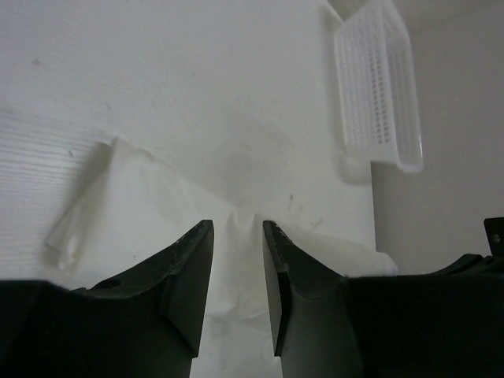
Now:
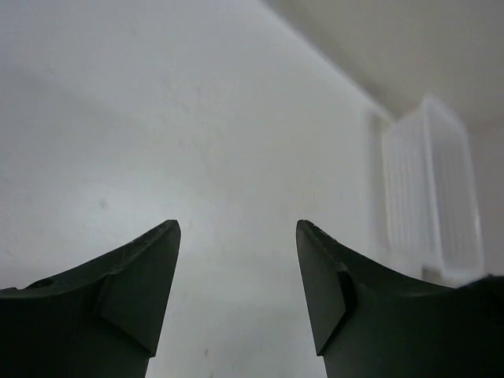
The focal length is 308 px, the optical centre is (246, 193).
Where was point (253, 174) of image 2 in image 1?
[214, 54]
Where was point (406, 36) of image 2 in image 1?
out of view
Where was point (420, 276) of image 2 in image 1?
[370, 177]
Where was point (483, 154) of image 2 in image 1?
[422, 56]
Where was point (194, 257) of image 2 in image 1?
[163, 140]
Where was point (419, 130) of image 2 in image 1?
[372, 23]
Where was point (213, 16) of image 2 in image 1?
out of view
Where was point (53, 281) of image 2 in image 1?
on the gripper
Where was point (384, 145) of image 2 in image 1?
[336, 45]
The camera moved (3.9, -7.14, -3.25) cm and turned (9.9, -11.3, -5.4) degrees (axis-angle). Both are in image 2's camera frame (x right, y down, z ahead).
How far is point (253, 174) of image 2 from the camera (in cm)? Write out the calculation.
Match in image 1: (214, 54)
Lens distortion: small
Without the rotation = (214, 54) rotated by (-9.9, 11.3, 5.4) degrees = (285, 114)
Disparity in y = 114 - 174 = -60 px
Pixels from centre = 114 - 193 = -79 px
Depth = (focal length * move down - pixels from centre * move ahead) / disparity = (308 * (-7.14) - (-79) * (-3.25)) / (-60) = (-2199.12 - 256.75) / (-60) = -2455.87 / (-60) = 40.9 cm
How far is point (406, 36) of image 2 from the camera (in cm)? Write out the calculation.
Match in image 1: out of view, so can't triangulate
Estimated depth ≈ 52.9 cm
